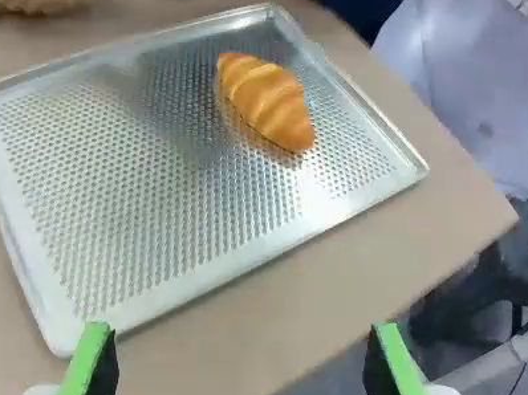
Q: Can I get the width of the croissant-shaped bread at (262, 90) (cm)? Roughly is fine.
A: It measures about 7 centimetres.
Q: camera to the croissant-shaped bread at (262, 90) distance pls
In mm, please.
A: The croissant-shaped bread at (262, 90) sits about 458 millimetres away.
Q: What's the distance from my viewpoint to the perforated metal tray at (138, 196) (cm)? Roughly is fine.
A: 42 centimetres from the camera.
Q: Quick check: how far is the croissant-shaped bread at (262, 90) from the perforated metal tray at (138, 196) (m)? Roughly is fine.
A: Approximately 0.16 metres.
